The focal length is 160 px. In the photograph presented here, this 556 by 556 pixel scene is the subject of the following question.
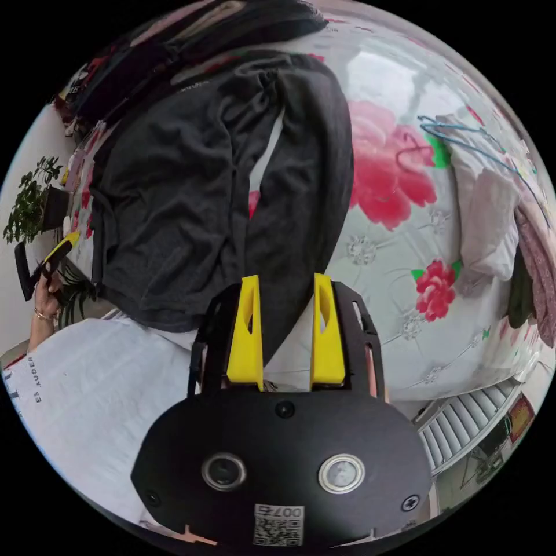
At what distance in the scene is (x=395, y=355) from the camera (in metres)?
0.165

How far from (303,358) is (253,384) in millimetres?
140

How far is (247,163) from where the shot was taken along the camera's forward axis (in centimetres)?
15.7

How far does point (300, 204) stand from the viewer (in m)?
0.153

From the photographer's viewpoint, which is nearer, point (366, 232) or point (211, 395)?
point (211, 395)

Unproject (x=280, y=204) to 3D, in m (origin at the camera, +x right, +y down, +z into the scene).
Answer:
(0.001, -0.084, 0.160)

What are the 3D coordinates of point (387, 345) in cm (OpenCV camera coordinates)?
(13.3, 7.6, 16.5)

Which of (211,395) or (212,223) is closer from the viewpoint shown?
(211,395)

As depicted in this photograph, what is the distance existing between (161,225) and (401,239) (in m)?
0.307

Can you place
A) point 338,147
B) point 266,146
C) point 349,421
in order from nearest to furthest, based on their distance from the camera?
point 349,421 → point 338,147 → point 266,146

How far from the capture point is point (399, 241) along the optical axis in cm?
14.8

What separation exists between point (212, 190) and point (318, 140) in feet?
0.452

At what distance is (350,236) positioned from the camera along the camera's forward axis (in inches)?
6.22

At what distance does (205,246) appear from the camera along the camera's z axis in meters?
0.174

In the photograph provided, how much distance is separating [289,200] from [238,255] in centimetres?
8.1

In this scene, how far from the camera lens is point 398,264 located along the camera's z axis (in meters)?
0.153

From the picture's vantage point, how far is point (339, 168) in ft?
0.442

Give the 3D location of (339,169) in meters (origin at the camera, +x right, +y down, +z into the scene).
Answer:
(0.061, -0.116, 0.135)

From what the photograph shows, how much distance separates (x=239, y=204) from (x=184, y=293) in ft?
0.434

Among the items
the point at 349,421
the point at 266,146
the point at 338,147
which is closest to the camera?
the point at 349,421

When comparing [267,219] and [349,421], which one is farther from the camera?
[267,219]

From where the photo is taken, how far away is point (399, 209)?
5.57 inches

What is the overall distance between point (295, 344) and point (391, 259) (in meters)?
0.147
